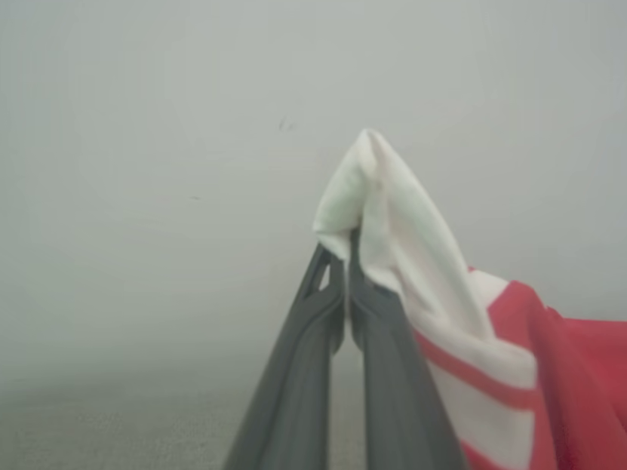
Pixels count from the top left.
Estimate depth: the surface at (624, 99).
46 cm
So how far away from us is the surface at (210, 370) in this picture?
57 cm
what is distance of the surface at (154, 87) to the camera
42 cm
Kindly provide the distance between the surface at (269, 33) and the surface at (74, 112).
23 cm
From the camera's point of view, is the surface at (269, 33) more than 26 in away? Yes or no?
no
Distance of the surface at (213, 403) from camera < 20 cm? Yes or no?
no
